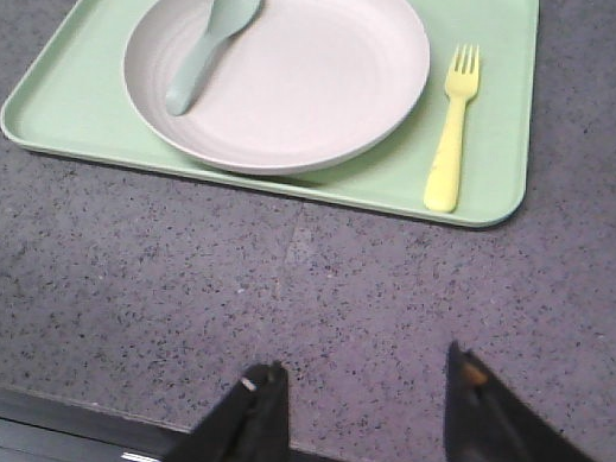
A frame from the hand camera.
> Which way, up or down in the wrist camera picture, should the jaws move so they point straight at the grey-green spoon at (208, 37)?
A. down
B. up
B
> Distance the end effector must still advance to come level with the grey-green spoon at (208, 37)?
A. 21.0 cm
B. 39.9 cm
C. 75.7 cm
B
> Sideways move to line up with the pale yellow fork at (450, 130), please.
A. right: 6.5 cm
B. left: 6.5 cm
A
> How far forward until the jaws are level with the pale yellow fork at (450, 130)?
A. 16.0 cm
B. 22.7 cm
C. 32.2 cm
C
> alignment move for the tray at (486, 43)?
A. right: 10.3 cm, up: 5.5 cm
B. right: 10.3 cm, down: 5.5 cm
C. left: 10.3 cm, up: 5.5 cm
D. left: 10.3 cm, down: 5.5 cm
A
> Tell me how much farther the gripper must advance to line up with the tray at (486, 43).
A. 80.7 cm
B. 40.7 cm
B
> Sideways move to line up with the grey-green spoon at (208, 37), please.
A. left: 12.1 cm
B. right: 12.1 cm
A
